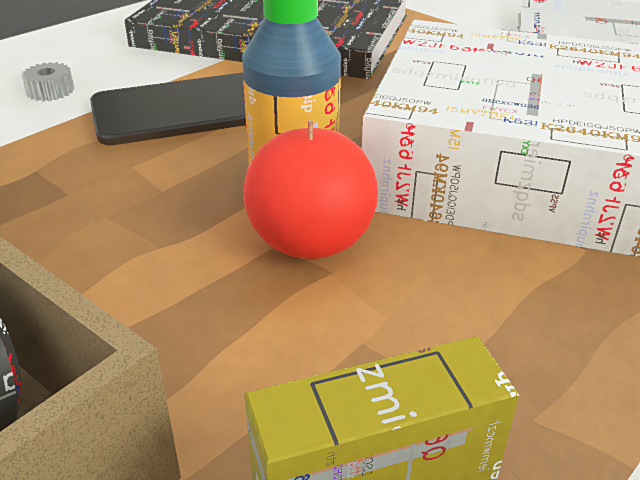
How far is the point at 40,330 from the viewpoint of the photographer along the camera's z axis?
0.29 metres

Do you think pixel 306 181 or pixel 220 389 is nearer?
pixel 220 389

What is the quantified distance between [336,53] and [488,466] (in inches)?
9.89

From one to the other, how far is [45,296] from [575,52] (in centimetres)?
36.8

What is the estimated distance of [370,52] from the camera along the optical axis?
572mm

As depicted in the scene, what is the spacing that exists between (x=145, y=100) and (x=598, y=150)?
0.32 m

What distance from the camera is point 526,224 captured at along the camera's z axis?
0.41 m

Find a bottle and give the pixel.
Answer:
(290, 74)

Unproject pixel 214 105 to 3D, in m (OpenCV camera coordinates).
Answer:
(-0.078, -0.099, 0.530)

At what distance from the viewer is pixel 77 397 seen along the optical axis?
22.7cm

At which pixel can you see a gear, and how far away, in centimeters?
[48, 81], 54.5 centimeters

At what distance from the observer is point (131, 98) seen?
53.8cm

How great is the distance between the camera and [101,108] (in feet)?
1.72

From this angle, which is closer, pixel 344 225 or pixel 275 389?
pixel 275 389

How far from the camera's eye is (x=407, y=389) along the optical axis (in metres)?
0.22

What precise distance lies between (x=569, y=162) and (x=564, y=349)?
10.1cm

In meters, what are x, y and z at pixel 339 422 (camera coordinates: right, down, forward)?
(0.006, 0.054, 0.212)

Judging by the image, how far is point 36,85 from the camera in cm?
54.6

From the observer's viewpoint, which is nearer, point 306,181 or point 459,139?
point 306,181
